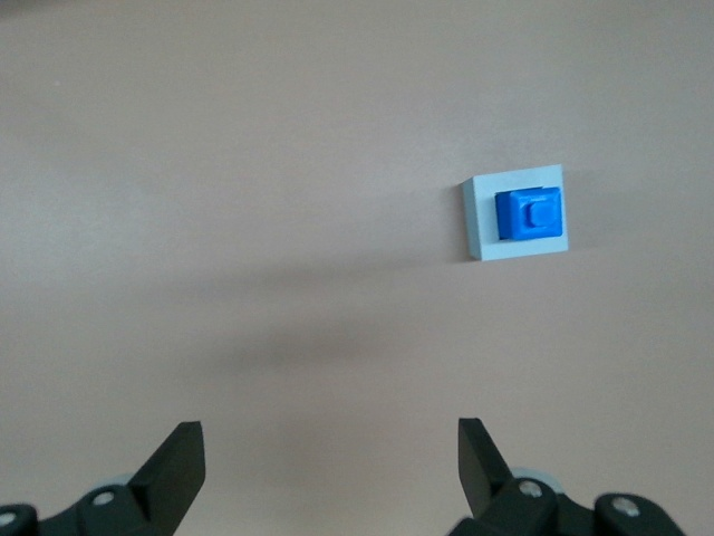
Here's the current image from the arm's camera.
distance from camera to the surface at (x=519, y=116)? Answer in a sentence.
The picture puts the surface at (x=519, y=116) at a depth of 514 millimeters.
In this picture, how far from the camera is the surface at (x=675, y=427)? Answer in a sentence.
The surface at (x=675, y=427) has a depth from the camera of 540 millimeters.
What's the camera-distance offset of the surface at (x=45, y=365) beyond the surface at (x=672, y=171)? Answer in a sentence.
The surface at (x=45, y=365) is more remote from the camera than the surface at (x=672, y=171) by 92 millimeters.
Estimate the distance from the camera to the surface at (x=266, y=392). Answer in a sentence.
By my estimate, the surface at (x=266, y=392) is 578 millimeters from the camera.
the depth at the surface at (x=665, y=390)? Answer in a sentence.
From the viewpoint of this photo, the surface at (x=665, y=390) is 536 millimeters away.
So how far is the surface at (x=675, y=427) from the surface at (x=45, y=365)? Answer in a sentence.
A string stretched from the surface at (x=675, y=427) to the surface at (x=45, y=365) would measure 848 millimeters.
